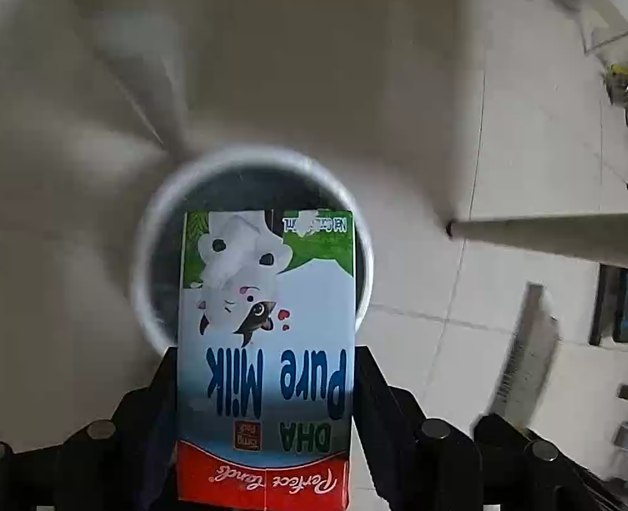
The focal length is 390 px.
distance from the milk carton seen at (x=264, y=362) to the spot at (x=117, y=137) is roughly 594 mm
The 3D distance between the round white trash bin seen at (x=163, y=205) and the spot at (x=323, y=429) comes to 324 mm.
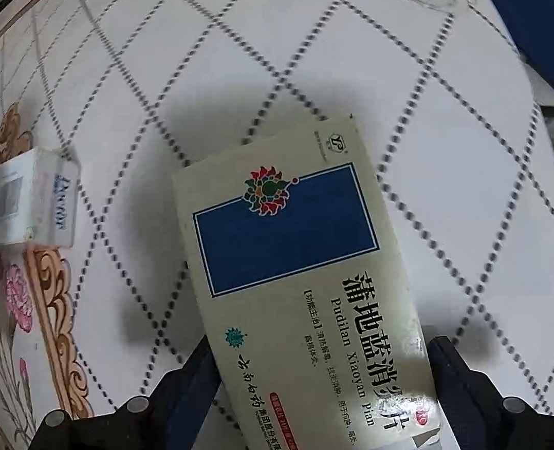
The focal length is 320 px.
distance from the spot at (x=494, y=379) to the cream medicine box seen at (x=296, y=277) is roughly 107 mm
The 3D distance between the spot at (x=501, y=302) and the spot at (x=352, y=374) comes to 81 mm.
